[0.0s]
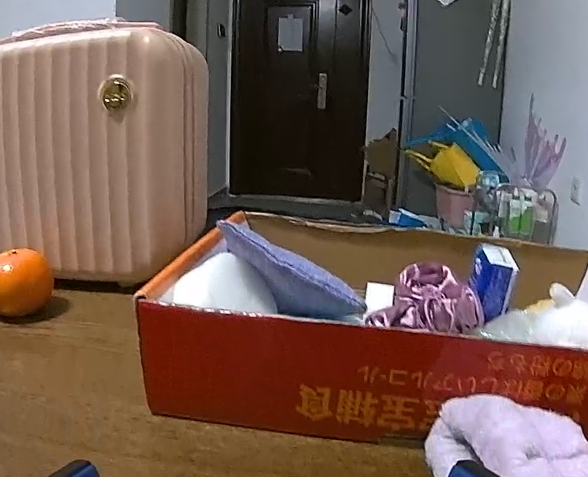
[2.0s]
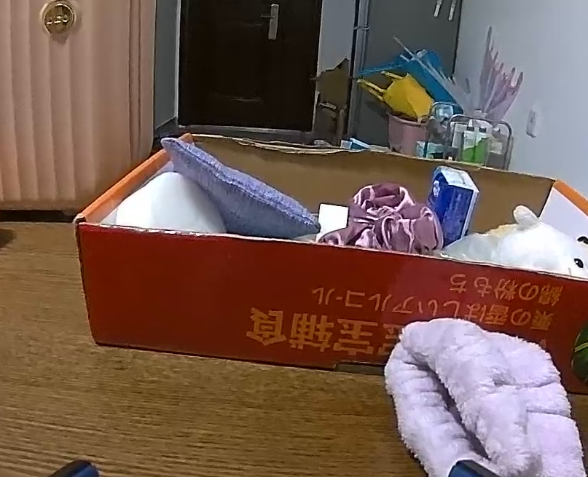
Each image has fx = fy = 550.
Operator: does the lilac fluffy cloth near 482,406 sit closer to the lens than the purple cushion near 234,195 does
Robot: yes
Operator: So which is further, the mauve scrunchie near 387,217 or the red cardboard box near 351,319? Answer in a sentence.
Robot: I think the mauve scrunchie.
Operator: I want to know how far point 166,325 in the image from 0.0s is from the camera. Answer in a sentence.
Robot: I'd say 27.2 cm.
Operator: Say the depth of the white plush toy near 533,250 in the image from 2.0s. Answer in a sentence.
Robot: Its depth is about 26.2 cm.
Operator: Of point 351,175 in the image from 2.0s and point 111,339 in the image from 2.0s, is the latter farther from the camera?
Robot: no
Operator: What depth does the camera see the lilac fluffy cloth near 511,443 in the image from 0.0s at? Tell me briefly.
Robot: Somewhere near 19.1 cm.
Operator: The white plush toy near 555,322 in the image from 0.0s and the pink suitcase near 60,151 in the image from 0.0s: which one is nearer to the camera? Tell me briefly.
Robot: The white plush toy, it seems.
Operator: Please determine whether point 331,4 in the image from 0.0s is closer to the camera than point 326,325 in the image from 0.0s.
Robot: no
